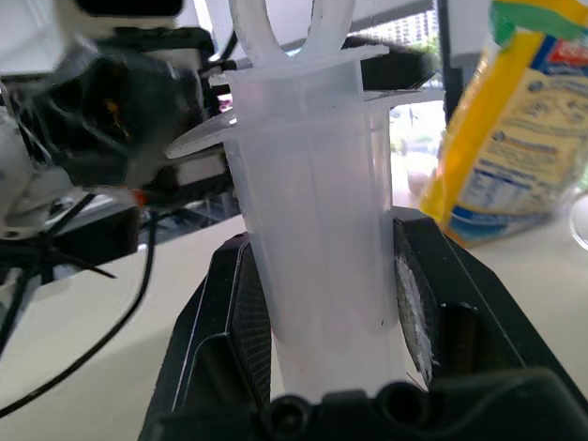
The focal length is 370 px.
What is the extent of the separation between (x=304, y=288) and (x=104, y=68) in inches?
2.60

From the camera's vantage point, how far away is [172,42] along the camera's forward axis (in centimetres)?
10.3

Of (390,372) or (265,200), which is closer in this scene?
(265,200)

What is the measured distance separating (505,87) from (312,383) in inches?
11.82

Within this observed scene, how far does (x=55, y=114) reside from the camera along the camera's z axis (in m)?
0.085

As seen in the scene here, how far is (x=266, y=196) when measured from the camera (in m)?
0.075

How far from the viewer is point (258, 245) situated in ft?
0.270

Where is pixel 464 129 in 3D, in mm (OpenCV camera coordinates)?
(151, -81, 328)

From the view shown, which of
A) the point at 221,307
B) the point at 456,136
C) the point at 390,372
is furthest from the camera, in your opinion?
the point at 456,136

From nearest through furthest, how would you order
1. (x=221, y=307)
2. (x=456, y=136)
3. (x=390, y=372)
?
(x=221, y=307) → (x=390, y=372) → (x=456, y=136)

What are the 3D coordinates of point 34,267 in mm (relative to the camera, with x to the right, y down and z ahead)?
(-158, 29, 220)

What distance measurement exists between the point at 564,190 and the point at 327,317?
1.323 feet

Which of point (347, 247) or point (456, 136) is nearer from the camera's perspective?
point (347, 247)

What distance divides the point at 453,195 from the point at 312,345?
314 millimetres

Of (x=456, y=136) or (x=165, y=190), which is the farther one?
(x=456, y=136)

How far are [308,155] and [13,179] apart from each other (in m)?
0.179

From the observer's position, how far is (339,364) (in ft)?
0.299

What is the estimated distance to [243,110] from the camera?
0.071m

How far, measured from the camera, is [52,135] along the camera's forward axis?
0.088 meters

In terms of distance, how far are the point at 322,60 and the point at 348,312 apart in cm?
5.4

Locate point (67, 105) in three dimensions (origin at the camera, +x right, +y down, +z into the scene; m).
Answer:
(-0.052, -0.026, 0.083)

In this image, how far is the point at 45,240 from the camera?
217mm

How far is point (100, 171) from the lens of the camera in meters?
0.094
